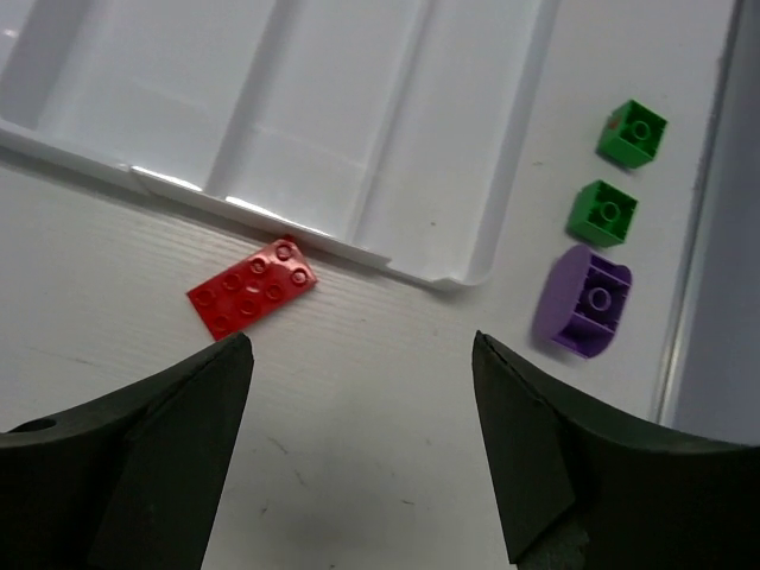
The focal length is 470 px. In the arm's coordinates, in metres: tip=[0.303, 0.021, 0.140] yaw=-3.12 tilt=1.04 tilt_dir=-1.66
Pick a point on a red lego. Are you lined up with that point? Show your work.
Red lego: pixel (270, 278)
Going straight down, the gripper lands at: (327, 349)
Error right in the image ≈ -0.034 m
Error up in the image ≈ 0.038 m
Image right, in the arm's axes = (cos(yaw), sin(yaw)) = (cos(-3.12), sin(-3.12)) = (-1.000, -0.022)
Image up, in the arm's axes = (-sin(yaw), cos(yaw)) = (0.022, -1.000)
Move = error right × image right + error up × image up = -0.034 × (-1.000, -0.022) + 0.038 × (0.022, -1.000) = (0.035, -0.037) m
Target = tip + move = (0.303, 0.021) + (0.035, -0.037) = (0.338, -0.016) m
Distance to move = √(0.035² + (-0.037)²) = 0.051 m
Lined up (within 0.02 m)? 0.051 ≥ 0.02, so no
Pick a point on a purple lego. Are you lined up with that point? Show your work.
Purple lego: pixel (582, 303)
Going straight down, the gripper lands at: (327, 349)
Error right in the image ≈ 0.144 m
Error up in the image ≈ 0.029 m
Image right, in the arm's axes = (cos(yaw), sin(yaw)) = (cos(-3.12), sin(-3.12)) = (-1.000, -0.022)
Image up, in the arm's axes = (-sin(yaw), cos(yaw)) = (0.022, -1.000)
Move = error right × image right + error up × image up = 0.144 × (-1.000, -0.022) + 0.029 × (0.022, -1.000) = (-0.143, -0.032) m
Target = tip + move = (0.303, 0.021) + (-0.143, -0.032) = (0.160, -0.011) m
Distance to move = √((-0.143)² + (-0.032)²) = 0.147 m
Lined up (within 0.02 m)? 0.147 ≥ 0.02, so no
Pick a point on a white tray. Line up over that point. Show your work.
White tray: pixel (352, 125)
Going straight down, the gripper lands at: (327, 349)
Error right in the image ≈ 0.010 m
Error up in the image ≈ 0.139 m
Image right, in the arm's axes = (cos(yaw), sin(yaw)) = (cos(-3.12), sin(-3.12)) = (-1.000, -0.022)
Image up, in the arm's axes = (-sin(yaw), cos(yaw)) = (0.022, -1.000)
Move = error right × image right + error up × image up = 0.010 × (-1.000, -0.022) + 0.139 × (0.022, -1.000) = (-0.007, -0.139) m
Target = tip + move = (0.303, 0.021) + (-0.007, -0.139) = (0.296, -0.118) m
Distance to move = √((-0.007)² + (-0.139)²) = 0.139 m
Lined up before the move (within 0.02 m)? 0.139 ≥ 0.02, so no
